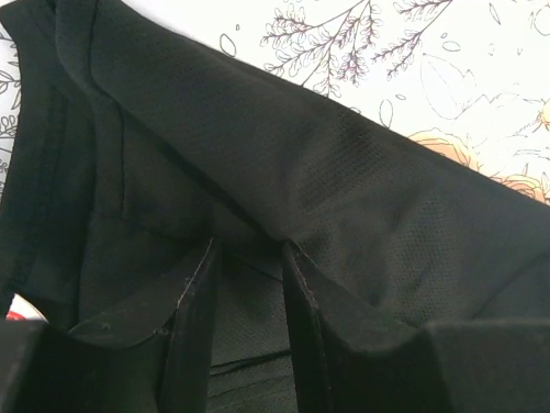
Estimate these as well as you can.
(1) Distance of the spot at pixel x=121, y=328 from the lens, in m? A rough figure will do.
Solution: 0.07 m, roughly.
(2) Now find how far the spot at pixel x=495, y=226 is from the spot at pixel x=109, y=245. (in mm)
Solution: That's roughly 140 mm.
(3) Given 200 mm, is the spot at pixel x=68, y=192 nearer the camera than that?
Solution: yep
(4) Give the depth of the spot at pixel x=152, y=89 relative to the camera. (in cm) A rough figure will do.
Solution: It's 12 cm away.
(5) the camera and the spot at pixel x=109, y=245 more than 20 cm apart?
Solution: nope
